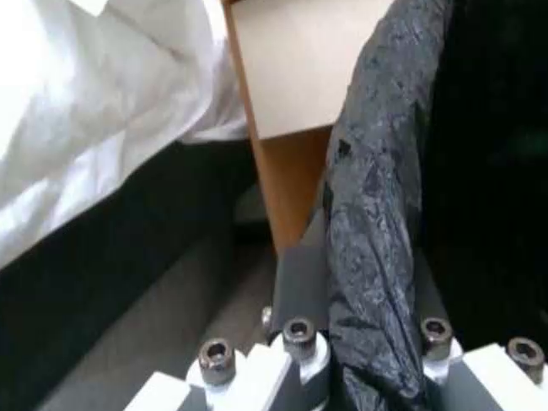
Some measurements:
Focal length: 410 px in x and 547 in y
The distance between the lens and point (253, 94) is 59.8 cm.
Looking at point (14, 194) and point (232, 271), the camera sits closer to point (14, 194).
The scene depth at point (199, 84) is 50.1 cm.
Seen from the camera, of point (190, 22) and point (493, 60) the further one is point (190, 22).
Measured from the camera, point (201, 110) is 51.0 cm away.
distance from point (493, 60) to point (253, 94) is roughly 45.8 cm
